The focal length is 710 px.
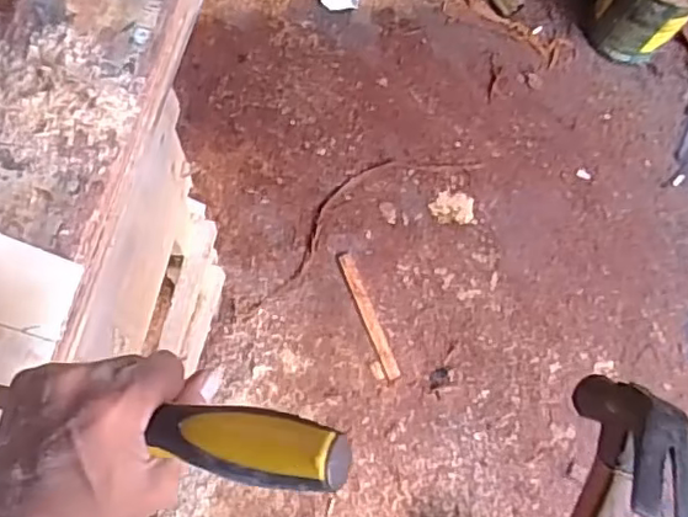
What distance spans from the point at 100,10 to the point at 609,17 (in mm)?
1246

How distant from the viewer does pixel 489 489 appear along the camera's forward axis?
129.4 cm

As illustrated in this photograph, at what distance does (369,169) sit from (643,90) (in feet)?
2.106

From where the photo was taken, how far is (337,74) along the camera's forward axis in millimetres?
1483

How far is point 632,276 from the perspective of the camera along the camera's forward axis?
1.420 meters

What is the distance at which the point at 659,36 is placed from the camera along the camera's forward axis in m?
1.469

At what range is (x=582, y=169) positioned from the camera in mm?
1480

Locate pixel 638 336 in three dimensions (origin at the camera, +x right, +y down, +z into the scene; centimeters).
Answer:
(56.3, 14.9, 140.1)

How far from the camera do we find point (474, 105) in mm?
1486

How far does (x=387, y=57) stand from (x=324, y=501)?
2.948 feet

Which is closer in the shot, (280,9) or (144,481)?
(144,481)

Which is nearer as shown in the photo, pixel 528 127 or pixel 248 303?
pixel 248 303

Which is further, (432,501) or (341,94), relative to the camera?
(341,94)

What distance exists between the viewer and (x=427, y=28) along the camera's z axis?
5.062ft

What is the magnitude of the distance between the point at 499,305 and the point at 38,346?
1.060m

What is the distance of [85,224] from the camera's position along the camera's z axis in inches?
19.36

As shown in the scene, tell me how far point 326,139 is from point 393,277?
12.24 inches

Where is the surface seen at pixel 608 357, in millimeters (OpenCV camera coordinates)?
(499, 186, 1379)

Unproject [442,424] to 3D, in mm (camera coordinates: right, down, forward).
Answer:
(178, 301, 1317)

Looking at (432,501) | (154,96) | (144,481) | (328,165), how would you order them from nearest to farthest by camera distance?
(144,481), (154,96), (432,501), (328,165)

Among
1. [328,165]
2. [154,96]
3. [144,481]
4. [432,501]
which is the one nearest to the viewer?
[144,481]

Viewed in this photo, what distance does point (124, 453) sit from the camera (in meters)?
0.331

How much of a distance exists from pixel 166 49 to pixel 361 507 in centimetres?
94.1
